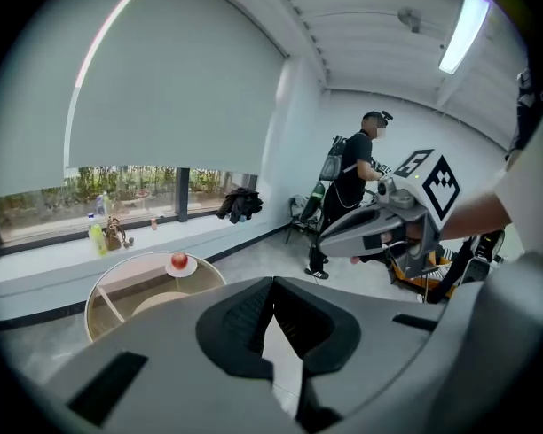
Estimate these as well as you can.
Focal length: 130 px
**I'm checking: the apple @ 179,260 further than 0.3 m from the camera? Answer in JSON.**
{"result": true}

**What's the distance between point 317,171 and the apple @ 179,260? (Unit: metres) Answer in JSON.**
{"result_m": 2.62}

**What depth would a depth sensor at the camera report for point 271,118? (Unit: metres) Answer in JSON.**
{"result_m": 1.59}

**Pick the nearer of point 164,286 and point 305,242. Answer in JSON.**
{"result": "point 164,286"}

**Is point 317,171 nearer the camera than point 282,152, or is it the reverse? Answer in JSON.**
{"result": "point 282,152"}

